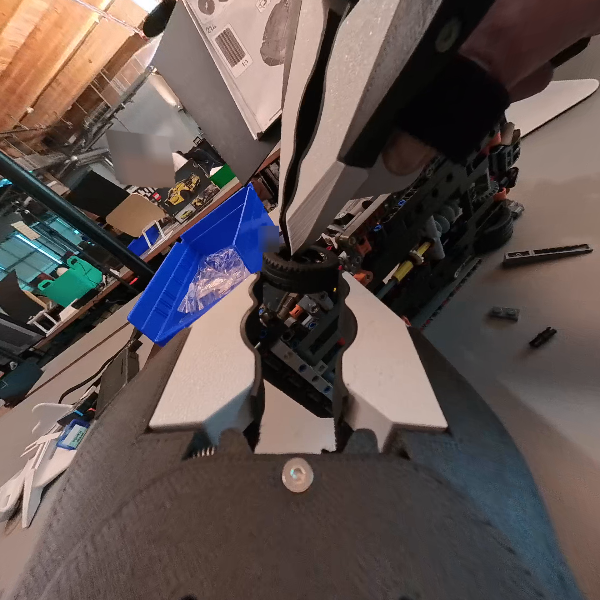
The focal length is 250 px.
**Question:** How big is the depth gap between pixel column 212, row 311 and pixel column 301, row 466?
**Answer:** approx. 0.050 metres

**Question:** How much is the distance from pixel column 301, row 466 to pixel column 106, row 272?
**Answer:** approx. 2.321 metres

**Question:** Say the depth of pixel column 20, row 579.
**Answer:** approx. 0.247 metres

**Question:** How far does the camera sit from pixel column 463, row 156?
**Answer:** approx. 0.094 metres

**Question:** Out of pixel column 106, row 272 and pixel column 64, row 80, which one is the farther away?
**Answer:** pixel column 64, row 80

